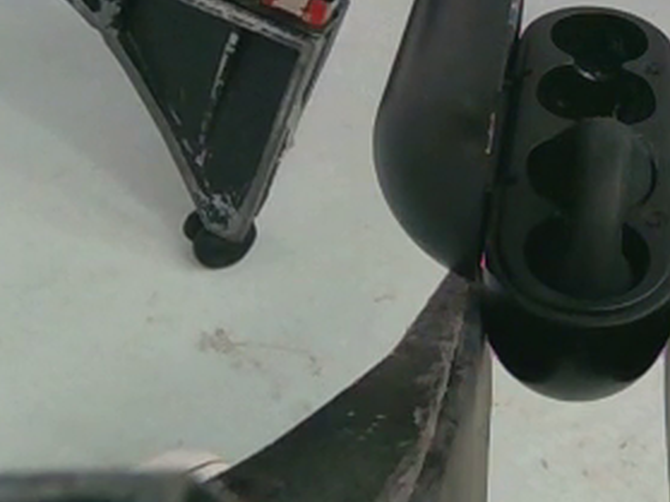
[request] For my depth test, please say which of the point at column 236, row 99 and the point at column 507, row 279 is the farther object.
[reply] The point at column 236, row 99
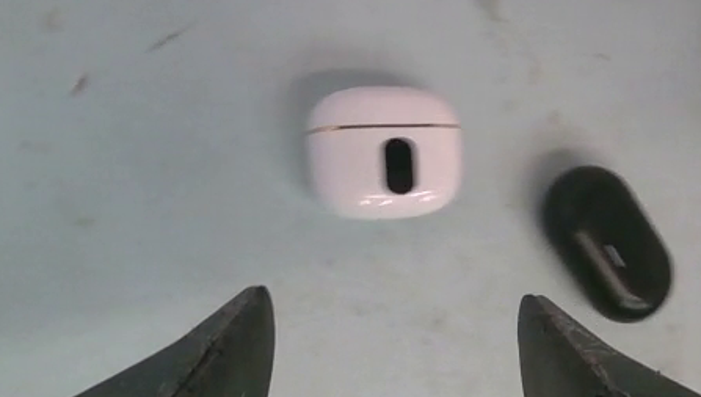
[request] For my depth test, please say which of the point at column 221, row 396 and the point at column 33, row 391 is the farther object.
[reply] The point at column 33, row 391
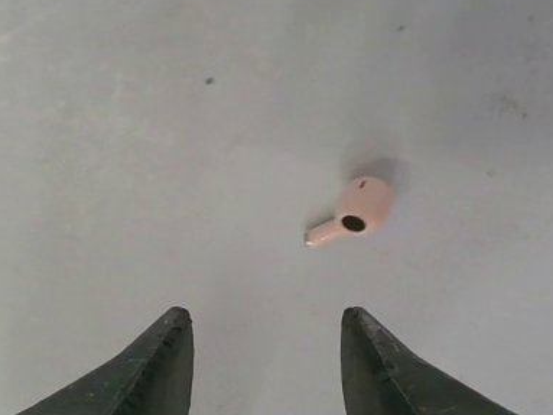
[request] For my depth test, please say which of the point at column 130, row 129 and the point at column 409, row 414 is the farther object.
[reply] The point at column 130, row 129
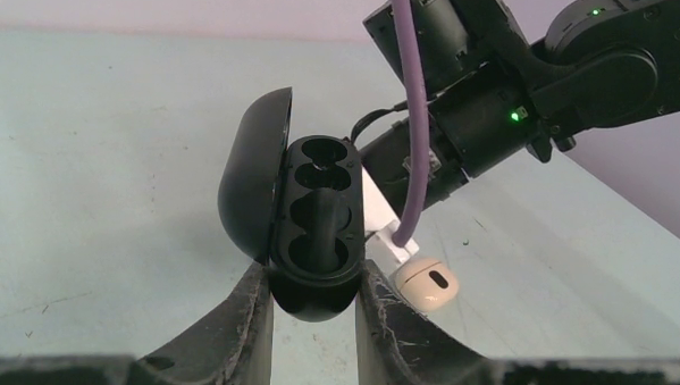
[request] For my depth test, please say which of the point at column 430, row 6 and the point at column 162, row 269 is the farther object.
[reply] The point at column 162, row 269
